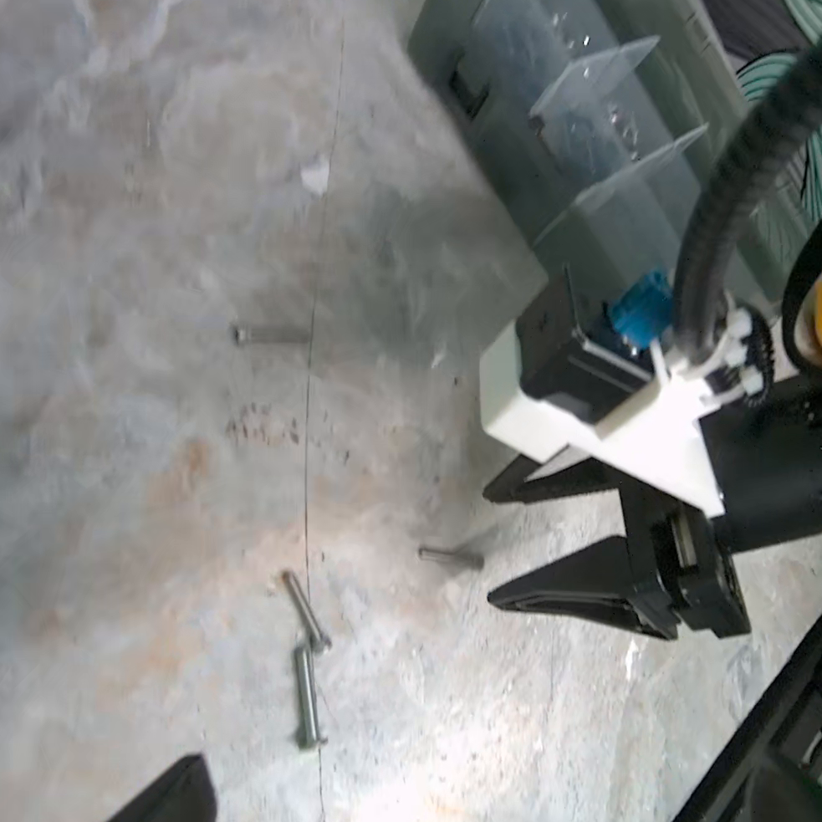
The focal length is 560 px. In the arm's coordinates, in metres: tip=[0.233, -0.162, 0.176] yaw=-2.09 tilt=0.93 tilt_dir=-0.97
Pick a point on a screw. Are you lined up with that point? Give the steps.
Screw: pixel (313, 740)
Where the gripper would land if lowered vertically: (276, 706)
Error right in the picture ≈ 0.015 m
Error up in the picture ≈ -0.012 m
Picture right, in the arm's axes = (cos(yaw), sin(yaw)) = (cos(-2.09), sin(-2.09)) = (-0.496, -0.868)
Picture up, in the arm's axes = (-sin(yaw), cos(yaw)) = (0.868, -0.496)
Move = error right * picture right + error up * picture up = 0.015 * (-0.496, -0.868) + (-0.012) * (0.868, -0.496) = (-0.018, -0.007) m
Goal = tip + move = (0.233, -0.162) + (-0.018, -0.007) = (0.215, -0.169) m
Distance to move = sqrt((-0.018)^2 + (-0.007)^2) = 0.019 m
Lined up (within 0.02 m)? 0.019 < 0.02, so yes
